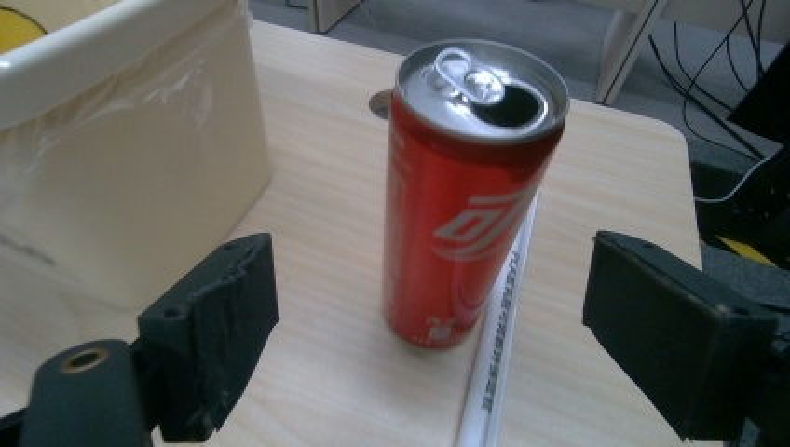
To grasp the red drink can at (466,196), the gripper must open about 5.2cm.
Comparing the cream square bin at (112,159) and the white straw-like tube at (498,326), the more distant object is the white straw-like tube.
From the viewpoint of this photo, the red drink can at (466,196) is 13.1cm away.
